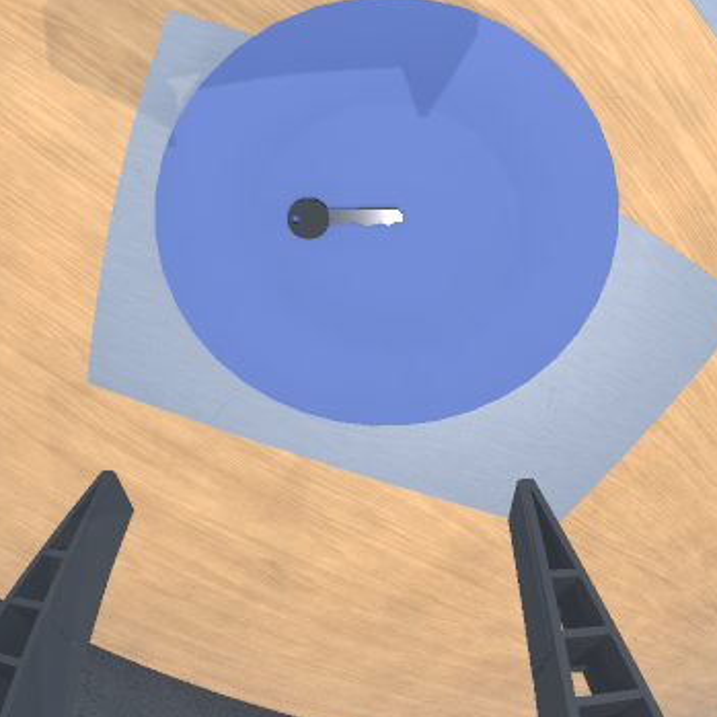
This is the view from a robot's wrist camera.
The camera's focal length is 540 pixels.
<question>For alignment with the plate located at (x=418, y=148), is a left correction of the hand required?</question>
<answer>No.</answer>
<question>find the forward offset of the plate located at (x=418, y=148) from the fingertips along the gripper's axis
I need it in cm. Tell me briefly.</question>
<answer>Around 16.4 cm forward.</answer>
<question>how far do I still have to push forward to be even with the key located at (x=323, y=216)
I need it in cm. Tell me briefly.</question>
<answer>Still 15.9 cm.</answer>
